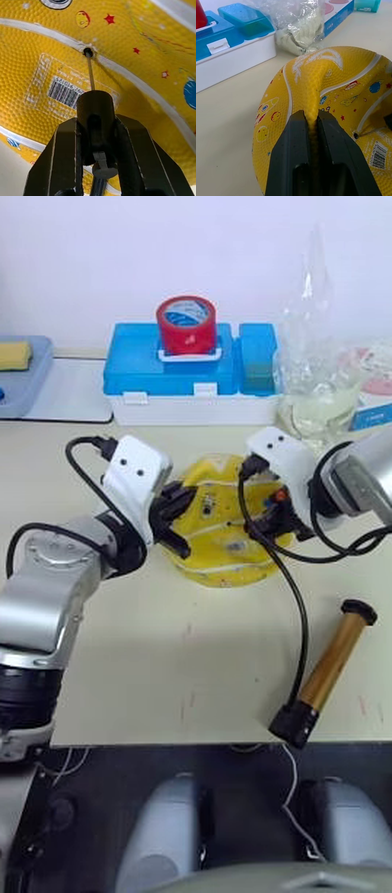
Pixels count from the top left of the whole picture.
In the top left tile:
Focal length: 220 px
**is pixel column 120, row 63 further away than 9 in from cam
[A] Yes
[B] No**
B

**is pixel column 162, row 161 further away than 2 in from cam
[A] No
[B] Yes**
B

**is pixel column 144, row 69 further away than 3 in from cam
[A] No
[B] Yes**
B

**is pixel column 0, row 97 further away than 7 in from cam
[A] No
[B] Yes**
A

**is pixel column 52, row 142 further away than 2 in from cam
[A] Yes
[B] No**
A

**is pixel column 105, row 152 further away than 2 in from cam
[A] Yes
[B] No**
A

